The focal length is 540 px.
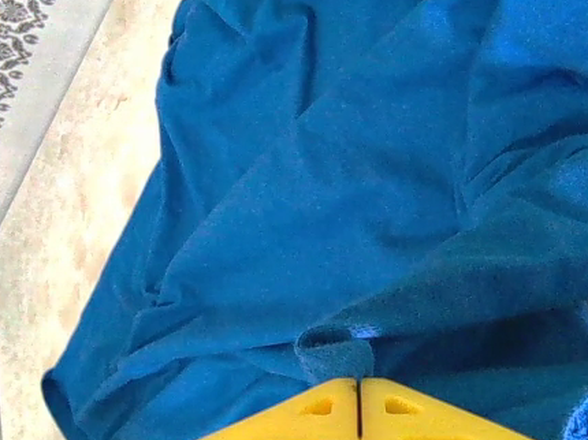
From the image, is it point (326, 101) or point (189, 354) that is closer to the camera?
point (326, 101)

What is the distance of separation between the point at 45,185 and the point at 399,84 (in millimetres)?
589

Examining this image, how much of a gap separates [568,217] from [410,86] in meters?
0.118

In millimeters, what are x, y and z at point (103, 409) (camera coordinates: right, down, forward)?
(-169, 169, 503)

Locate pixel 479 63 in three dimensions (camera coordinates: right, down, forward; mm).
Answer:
(73, -62, 204)

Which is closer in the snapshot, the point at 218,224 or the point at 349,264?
the point at 349,264

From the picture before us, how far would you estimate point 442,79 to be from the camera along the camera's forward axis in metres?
0.237

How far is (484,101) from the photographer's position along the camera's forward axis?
20.8 centimetres

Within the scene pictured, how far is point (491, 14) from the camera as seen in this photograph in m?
0.197

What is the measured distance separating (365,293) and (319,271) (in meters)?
0.038

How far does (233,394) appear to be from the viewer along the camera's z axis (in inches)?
14.53

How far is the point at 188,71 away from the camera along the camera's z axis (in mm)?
402

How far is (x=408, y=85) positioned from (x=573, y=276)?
0.133 metres

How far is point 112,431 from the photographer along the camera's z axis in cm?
49.3

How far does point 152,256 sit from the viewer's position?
1.452ft

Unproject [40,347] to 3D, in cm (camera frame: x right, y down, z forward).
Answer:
(-31.0, 15.7, 70.0)

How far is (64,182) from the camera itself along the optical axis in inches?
26.06

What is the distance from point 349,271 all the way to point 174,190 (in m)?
0.193

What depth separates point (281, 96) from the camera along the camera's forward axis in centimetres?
34.2

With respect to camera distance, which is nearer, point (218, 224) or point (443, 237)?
point (443, 237)

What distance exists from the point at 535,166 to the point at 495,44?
49 mm

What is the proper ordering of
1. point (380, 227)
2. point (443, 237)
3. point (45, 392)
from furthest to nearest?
point (45, 392)
point (380, 227)
point (443, 237)

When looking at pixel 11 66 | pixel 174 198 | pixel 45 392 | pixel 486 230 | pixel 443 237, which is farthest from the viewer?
pixel 11 66
